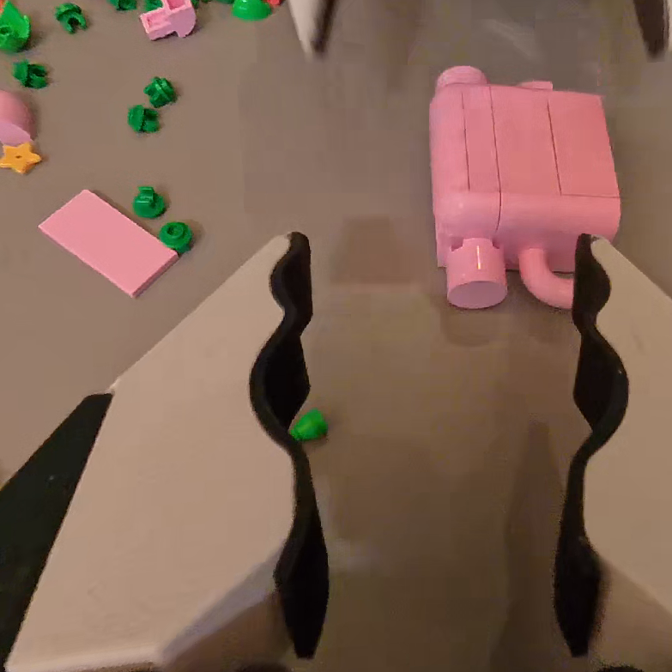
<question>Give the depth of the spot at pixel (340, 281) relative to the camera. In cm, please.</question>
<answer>~19.1 centimetres</answer>
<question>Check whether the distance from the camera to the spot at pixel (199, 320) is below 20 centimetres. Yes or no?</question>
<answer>Yes</answer>
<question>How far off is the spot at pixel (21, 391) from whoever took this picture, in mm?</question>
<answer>~178 millimetres</answer>
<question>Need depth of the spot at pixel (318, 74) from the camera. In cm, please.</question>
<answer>~22.2 centimetres</answer>
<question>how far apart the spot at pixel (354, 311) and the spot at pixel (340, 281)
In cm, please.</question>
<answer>~1.0 centimetres</answer>
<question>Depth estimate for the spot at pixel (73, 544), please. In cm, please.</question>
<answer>~7.9 centimetres</answer>
